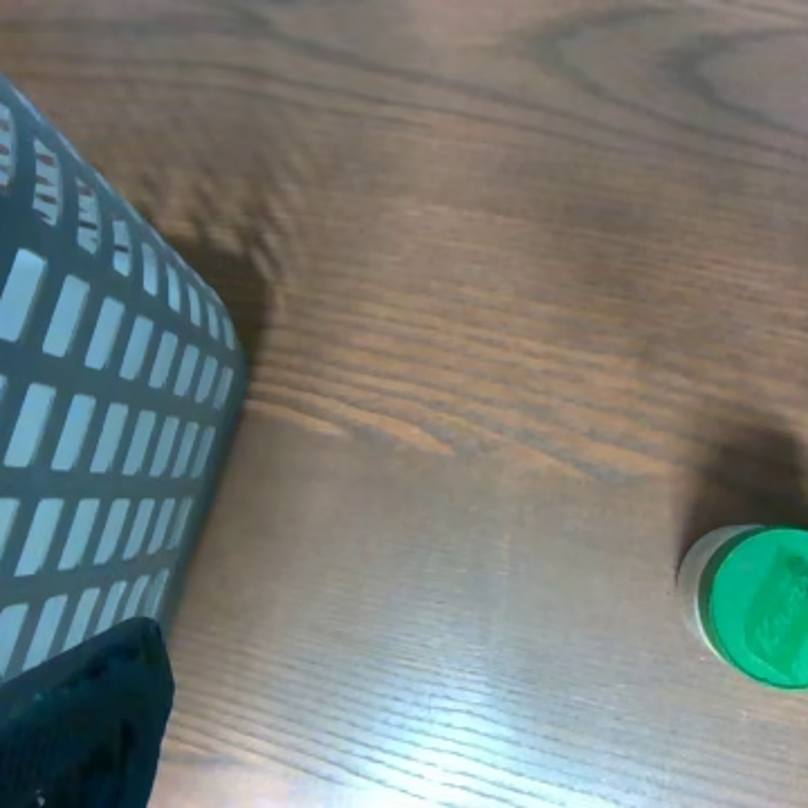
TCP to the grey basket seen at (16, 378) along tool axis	119 millimetres.
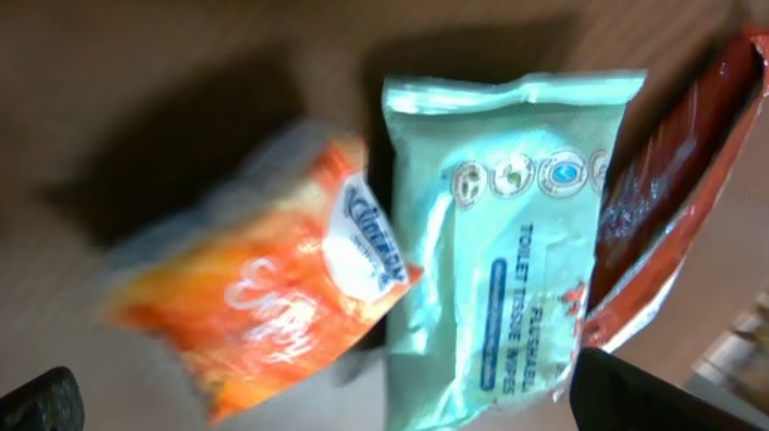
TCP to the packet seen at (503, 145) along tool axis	71 millimetres.
